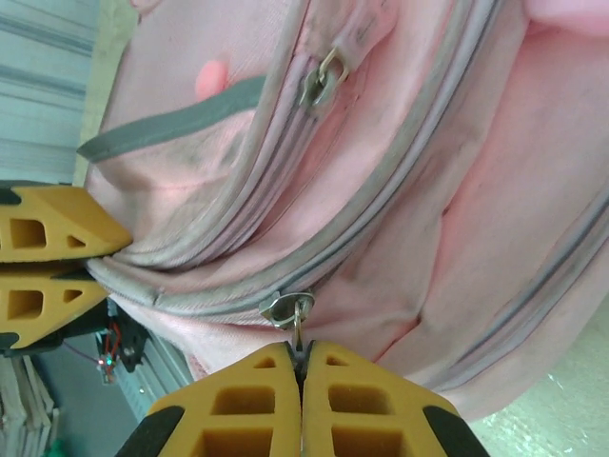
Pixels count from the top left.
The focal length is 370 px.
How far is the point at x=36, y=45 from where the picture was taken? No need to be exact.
22 in
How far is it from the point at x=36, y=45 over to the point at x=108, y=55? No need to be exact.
5 in
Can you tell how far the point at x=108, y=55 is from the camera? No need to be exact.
21 in
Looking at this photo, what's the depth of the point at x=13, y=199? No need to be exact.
5 in
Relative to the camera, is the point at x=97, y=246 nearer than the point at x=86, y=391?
yes
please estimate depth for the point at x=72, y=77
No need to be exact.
24 in
